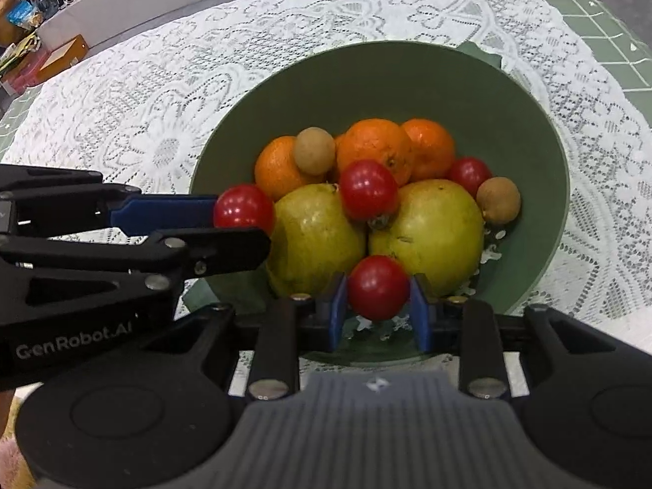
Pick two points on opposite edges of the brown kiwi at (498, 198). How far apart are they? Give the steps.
True size ≈ 2.7 cm
Edges: (490, 179), (509, 222)
Apparent size = √((509 − 490)² + (222 − 179)²) = 47 px
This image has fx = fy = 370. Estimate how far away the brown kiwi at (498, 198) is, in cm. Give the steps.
Distance from the camera = focal length × true size ÷ apparent size = 370 × 2.7 ÷ 47 = 21.3 cm
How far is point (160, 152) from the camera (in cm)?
31.8
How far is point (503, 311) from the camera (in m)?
0.136
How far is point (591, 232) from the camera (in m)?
0.225
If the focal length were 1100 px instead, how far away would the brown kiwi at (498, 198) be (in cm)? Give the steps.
Distance from the camera = focal length × true size ÷ apparent size = 1100 × 2.7 ÷ 47 = 63.2 cm
